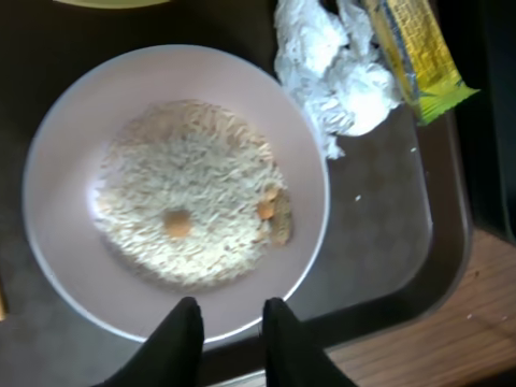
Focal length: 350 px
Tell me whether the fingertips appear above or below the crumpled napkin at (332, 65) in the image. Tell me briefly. In the image, the fingertips are below the crumpled napkin at (332, 65).
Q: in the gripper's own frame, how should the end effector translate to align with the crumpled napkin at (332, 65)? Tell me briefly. Approximately 0.050 meters right and 0.055 meters up.
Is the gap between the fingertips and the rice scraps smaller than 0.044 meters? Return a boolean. false
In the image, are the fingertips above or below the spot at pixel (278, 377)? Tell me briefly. The fingertips appear above the spot at pixel (278, 377) in the image.
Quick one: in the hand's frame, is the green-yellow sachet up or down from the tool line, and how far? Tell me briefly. Shift 0.061 meters up to line up.
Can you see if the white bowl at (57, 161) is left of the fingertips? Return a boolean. true
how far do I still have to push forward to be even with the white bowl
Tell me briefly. Looks like 0.060 meters.
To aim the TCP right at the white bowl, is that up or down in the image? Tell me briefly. Move the hand up.
